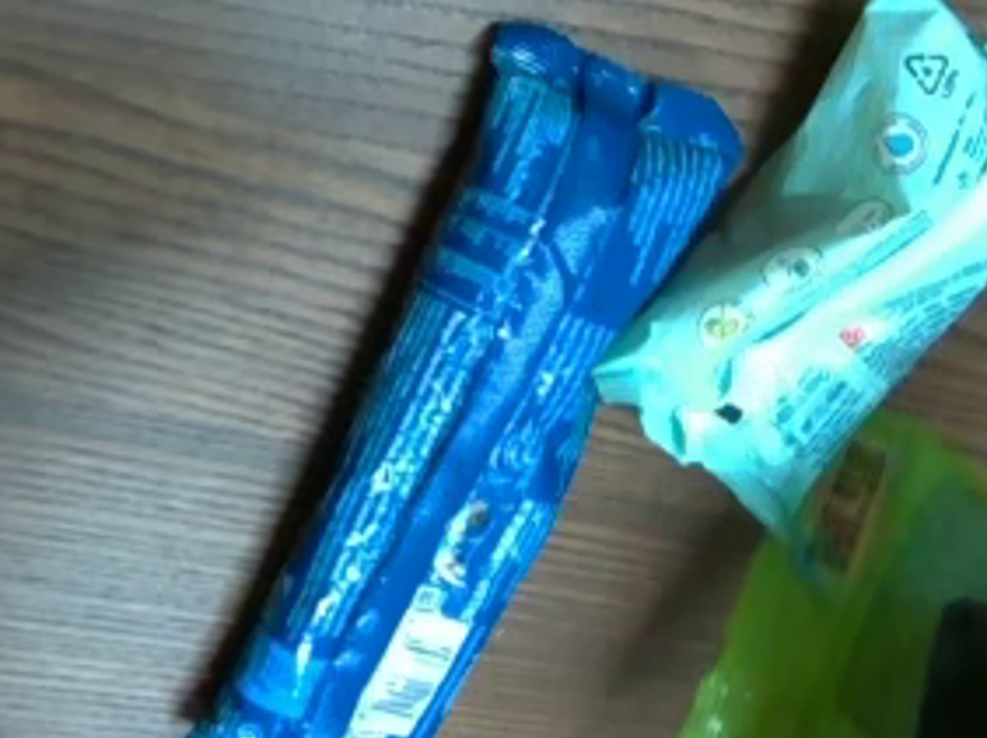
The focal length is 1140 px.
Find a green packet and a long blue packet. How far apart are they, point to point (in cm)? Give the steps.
Green packet: at (859, 243), depth ≈ 24.3 cm
Long blue packet: at (610, 148), depth ≈ 24.4 cm
Difference in the image plane ≈ 5.7 cm
Depth difference = 24.4 - 24.3 = 0.1 cm
Straight-line distance = sqrt(difference in the image plane^2 + depth difference^2) = sqrt(5.7^2 + 0.1^2) = 5.7 cm
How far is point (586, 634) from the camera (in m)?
0.313
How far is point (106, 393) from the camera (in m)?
0.257
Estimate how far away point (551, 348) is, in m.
0.247
